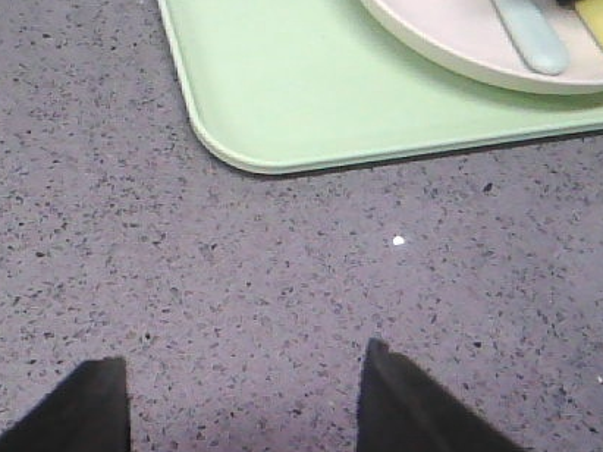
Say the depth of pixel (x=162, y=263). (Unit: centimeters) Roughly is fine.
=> 28 cm.
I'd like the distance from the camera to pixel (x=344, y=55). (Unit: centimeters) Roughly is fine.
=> 35 cm.
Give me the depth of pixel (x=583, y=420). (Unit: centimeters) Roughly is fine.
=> 27 cm.
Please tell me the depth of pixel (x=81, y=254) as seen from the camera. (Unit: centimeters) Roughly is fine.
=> 27 cm.
